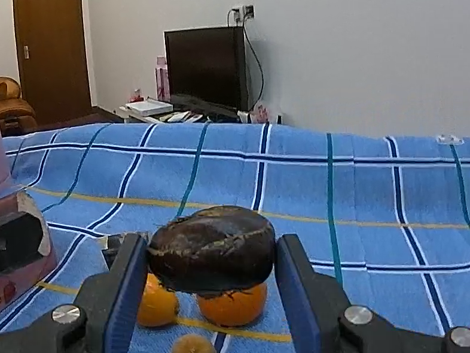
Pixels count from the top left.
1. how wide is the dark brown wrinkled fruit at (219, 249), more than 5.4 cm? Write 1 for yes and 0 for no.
0
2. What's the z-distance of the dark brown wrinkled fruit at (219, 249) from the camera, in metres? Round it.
Roughly 0.11 m.
